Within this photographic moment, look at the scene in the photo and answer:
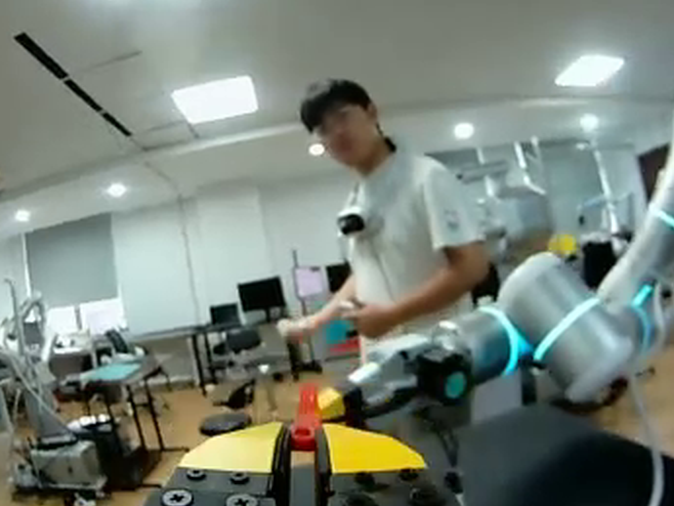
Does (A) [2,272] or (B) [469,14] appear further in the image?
(A) [2,272]

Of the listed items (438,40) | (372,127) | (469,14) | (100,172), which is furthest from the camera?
(100,172)

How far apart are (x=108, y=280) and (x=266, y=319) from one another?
7.477 feet

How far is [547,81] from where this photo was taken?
3.627 meters

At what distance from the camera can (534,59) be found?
3083 millimetres

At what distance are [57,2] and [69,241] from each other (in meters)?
4.334

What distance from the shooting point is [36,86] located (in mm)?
1943

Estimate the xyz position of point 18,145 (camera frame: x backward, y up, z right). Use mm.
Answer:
(-2524, 868, -2541)

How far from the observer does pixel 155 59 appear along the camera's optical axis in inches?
85.37

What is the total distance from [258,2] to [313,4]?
12.63 inches

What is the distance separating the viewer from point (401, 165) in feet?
3.215

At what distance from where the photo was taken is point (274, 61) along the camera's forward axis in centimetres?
258.9

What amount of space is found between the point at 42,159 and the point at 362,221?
337.0cm

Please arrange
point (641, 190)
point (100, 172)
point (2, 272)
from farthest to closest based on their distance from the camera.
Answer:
point (641, 190) > point (2, 272) > point (100, 172)

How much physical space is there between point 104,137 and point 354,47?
2161mm

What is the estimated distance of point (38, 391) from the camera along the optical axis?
202.3 centimetres

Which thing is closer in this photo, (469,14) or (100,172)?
(469,14)

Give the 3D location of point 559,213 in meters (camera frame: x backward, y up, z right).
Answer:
(-5.081, 0.522, 3.057)

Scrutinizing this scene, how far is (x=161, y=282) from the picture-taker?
491.7 centimetres

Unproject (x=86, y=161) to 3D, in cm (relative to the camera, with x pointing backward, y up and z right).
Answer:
(-330.9, 86.5, -233.0)

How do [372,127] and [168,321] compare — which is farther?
[168,321]

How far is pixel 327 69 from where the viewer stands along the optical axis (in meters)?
2.864

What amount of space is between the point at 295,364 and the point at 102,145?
10.200ft
